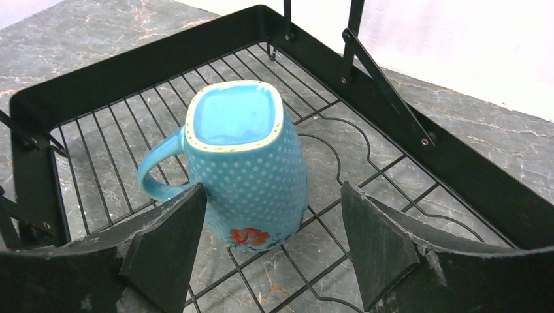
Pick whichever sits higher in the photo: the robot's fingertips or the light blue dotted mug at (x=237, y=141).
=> the light blue dotted mug at (x=237, y=141)
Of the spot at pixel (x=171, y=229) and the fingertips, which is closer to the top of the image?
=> the fingertips
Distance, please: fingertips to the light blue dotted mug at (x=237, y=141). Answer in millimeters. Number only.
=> 34
